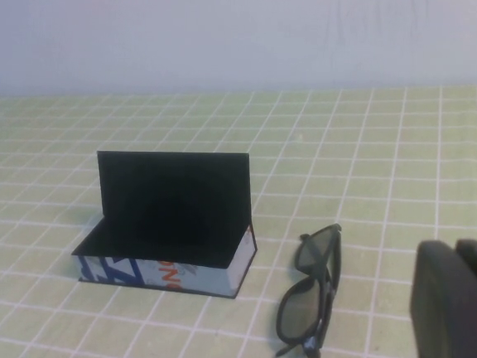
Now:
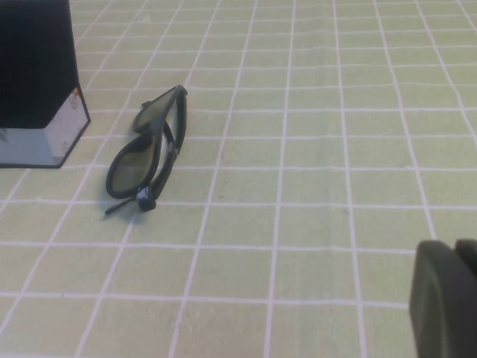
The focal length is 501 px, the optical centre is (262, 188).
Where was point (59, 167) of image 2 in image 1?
[234, 298]
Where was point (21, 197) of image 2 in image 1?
[205, 326]
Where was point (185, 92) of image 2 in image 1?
[339, 228]
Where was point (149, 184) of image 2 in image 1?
[315, 333]
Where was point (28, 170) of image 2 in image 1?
[210, 298]
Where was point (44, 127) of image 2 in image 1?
[226, 267]
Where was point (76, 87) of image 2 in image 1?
[249, 225]
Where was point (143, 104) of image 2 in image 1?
[302, 236]
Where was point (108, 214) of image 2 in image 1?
[277, 356]
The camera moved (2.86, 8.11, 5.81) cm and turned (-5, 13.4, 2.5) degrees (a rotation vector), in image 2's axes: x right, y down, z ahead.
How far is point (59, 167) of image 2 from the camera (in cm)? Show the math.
Same point in image 1: (234, 298)
Lens distortion: small
Without the rotation = (234, 298) rotated by (5, -13.4, -2.5) degrees = (118, 260)
Shift in y = 260 - 167 = 93 px
Pixels from centre = 260 - 188 = 72 px
Depth = (focal length * move down - pixels from centre * move ahead) / shift = (501 * 8.11 - 72 * 5.81) / 93 = (4063.11 - 418.32) / 93 = 3644.79 / 93 = 39.2 cm
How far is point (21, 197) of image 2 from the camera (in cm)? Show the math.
Same point in image 1: (205, 326)
Lens distortion: small
Without the rotation = (205, 326) rotated by (5, -13.4, -2.5) degrees = (89, 291)
Shift in y = 291 - 197 = 94 px
Pixels from centre = 291 - 188 = 103 px
Depth = (focal length * move down - pixels from centre * move ahead) / shift = (501 * 8.11 - 103 * 5.81) / 94 = (4063.11 - 598.43) / 94 = 3464.68 / 94 = 36.9 cm
